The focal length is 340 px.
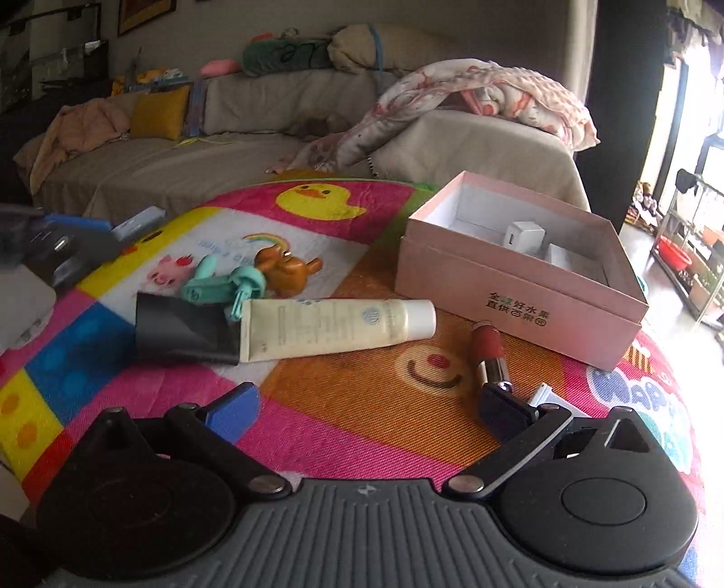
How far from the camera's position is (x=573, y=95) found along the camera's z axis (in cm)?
43.4

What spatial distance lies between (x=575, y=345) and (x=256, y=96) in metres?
1.39

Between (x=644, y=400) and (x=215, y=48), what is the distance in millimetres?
1969

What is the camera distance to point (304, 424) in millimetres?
180

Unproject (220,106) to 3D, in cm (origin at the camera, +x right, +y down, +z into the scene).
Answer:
(-63.6, -87.5, 118.9)

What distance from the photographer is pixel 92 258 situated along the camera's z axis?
0.485 feet

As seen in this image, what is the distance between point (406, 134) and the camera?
0.48m

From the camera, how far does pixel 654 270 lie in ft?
5.55

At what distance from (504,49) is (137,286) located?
1235 millimetres

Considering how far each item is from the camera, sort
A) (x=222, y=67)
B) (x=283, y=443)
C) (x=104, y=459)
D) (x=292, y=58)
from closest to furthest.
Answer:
1. (x=104, y=459)
2. (x=283, y=443)
3. (x=292, y=58)
4. (x=222, y=67)

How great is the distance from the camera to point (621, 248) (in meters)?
0.26

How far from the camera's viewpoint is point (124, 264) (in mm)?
286

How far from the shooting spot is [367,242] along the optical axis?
352 millimetres

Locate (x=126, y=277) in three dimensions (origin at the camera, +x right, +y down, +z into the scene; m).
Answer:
(-0.234, -0.029, 0.270)

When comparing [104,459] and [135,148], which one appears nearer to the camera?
[104,459]

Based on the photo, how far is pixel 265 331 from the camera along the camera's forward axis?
217 millimetres

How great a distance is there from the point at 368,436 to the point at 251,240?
0.24m

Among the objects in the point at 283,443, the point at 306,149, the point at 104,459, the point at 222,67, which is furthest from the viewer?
the point at 222,67

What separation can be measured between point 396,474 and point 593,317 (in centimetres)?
17.8

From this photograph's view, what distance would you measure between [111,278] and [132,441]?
11.40 inches

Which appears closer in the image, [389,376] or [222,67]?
[389,376]

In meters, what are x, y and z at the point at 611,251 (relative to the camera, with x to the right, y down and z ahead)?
(0.266, -0.060, 0.293)

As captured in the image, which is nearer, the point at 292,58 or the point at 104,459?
the point at 104,459
